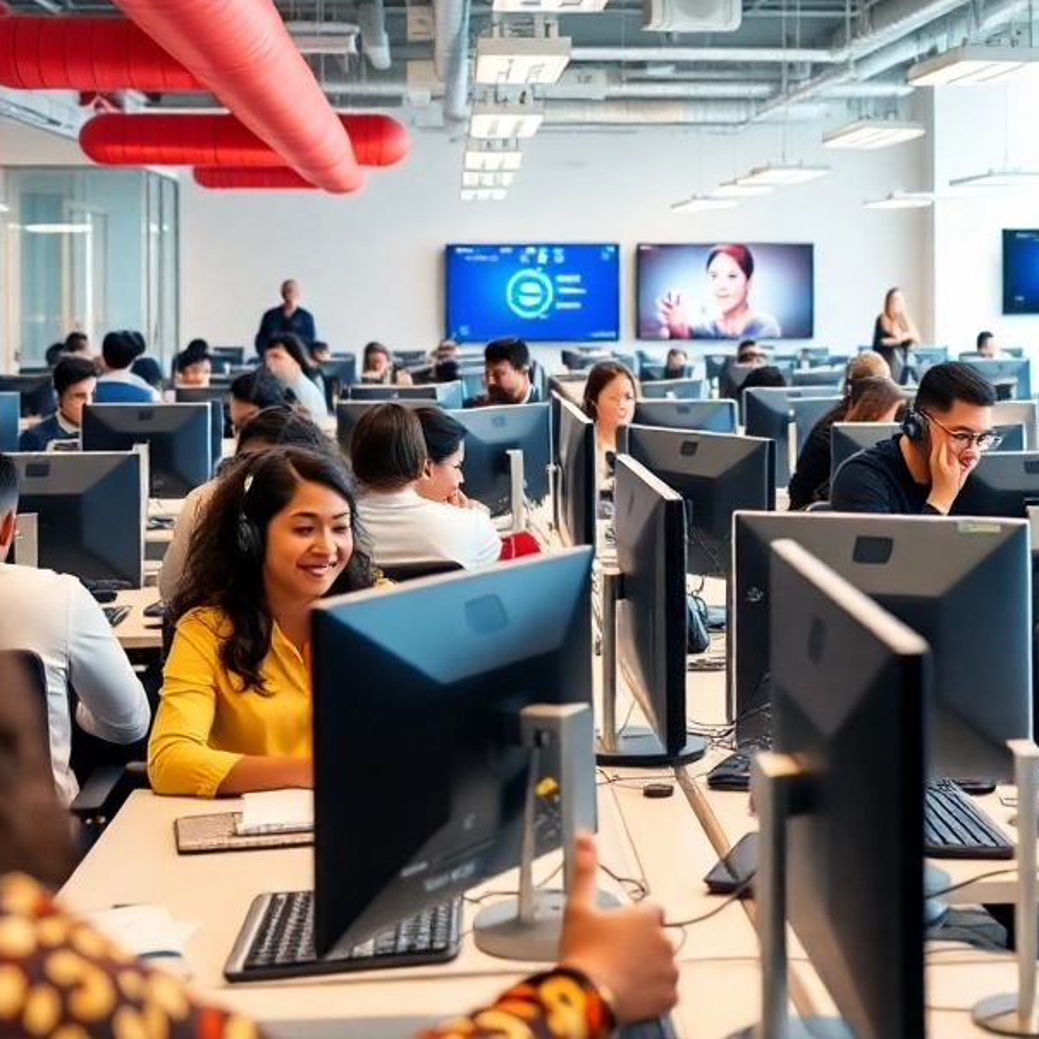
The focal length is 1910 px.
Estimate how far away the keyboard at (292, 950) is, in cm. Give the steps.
Endpoints: (236, 938), (460, 921)
True size ≈ 29.8 cm
Size in the image = √((460 − 236)² + (938 − 921)²) = 225 px
Distance = focal length × true size ÷ size in the image = 1910 × 29.8 ÷ 225 = 253.0 cm
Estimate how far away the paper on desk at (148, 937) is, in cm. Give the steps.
Endpoints: (85, 917), (190, 964)
True size ≈ 15.2 cm
Size in the image = √((190 − 85)² + (964 − 917)²) = 115 px
Distance = focal length × true size ÷ size in the image = 1910 × 15.2 ÷ 115 = 252.5 cm
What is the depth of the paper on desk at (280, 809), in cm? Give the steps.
Endpoints: (240, 813), (314, 810)
True size ≈ 12.0 cm
Size in the image = √((314 − 240)² + (813 − 810)²) = 74 px
Distance = focal length × true size ÷ size in the image = 1910 × 12.0 ÷ 74 = 309.7 cm
